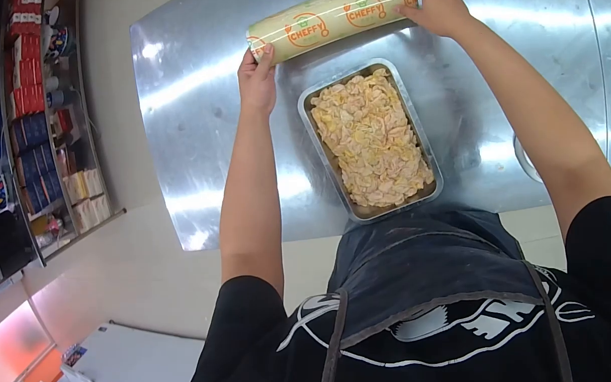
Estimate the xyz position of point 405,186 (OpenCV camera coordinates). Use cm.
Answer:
(20.7, -1.0, 61.8)

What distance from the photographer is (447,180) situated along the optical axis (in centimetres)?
63.2

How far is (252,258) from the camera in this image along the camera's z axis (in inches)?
17.14

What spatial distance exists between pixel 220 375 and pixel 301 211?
49.6 cm

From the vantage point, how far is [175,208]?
32.95 inches

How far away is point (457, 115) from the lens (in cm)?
58.0

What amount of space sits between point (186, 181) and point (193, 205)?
68 millimetres

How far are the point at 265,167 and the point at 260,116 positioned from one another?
9.3cm

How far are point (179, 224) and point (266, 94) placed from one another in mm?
505

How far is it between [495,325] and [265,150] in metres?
0.441

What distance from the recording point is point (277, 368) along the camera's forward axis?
0.785 feet

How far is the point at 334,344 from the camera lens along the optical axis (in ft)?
0.735

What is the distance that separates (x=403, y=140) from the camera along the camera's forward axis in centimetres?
59.6

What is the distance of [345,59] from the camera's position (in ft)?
1.998

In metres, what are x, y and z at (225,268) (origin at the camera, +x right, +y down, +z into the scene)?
(-0.120, 0.112, 0.438)

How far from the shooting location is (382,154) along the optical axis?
0.617m

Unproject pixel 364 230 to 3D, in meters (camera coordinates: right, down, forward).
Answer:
(0.128, 0.085, 0.660)

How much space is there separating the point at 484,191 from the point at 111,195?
7.291 ft
